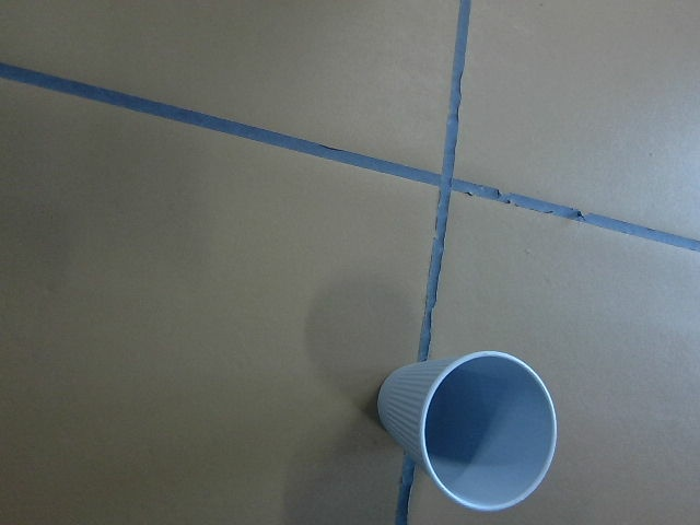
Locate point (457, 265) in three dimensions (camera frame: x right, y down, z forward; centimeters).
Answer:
(8.5, 0.0, 40.2)

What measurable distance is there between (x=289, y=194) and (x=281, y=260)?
0.05 meters

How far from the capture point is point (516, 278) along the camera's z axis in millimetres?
415

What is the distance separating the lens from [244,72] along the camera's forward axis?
1.224 feet

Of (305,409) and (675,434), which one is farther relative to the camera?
(675,434)

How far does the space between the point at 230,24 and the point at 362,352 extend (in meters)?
0.26

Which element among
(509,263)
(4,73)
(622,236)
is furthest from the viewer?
(622,236)

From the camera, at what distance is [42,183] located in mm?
327

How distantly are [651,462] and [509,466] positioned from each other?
8.33 inches

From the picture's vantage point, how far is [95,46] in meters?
0.35

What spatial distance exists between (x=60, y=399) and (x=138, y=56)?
0.770 feet

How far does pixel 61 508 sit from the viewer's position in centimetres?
30.9

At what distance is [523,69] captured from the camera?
0.44 m

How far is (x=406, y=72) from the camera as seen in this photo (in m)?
0.41

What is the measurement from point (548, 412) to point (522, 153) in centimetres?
23.1

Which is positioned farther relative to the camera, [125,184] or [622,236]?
[622,236]

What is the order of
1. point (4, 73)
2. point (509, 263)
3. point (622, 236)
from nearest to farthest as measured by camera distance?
point (4, 73), point (509, 263), point (622, 236)

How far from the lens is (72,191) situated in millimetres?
332

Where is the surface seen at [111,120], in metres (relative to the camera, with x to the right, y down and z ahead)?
(-0.162, -0.098, 0.344)

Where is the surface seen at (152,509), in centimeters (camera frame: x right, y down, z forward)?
(-12.6, 15.5, 32.2)

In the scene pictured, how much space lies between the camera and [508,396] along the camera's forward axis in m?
0.32

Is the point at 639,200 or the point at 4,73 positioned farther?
the point at 639,200

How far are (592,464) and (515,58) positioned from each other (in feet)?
1.14
